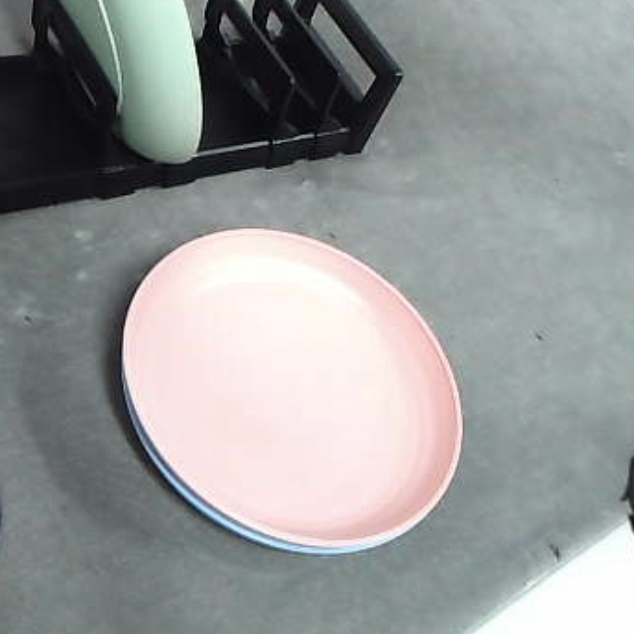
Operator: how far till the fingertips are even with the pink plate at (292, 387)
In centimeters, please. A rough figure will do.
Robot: About 33 centimeters, forward only.
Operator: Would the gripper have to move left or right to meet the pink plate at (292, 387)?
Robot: Going by the photo, left.
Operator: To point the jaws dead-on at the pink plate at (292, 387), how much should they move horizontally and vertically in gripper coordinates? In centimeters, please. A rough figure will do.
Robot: The gripper should go 2 centimeters left and 16 centimeters down.
